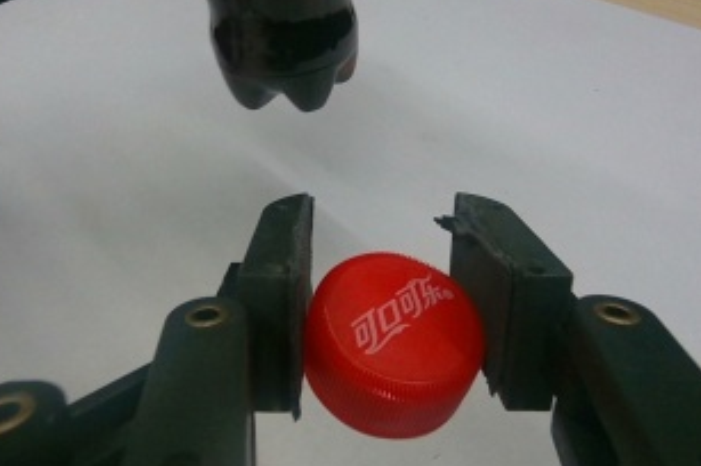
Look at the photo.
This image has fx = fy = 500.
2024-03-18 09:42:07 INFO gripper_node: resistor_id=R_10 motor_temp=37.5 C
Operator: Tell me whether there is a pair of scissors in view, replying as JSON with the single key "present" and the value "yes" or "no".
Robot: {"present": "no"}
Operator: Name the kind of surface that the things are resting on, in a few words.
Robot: A plain, whitish flat surface
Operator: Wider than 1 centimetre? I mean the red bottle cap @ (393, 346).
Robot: Yes
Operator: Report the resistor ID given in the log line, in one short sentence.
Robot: The resistor ID is R_10.
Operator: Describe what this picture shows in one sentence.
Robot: A dark gripper's two jaws are positioned around a red bottle cap with white Chinese lettering, with the base of a dark bottle visible beyond it on a pale surface.
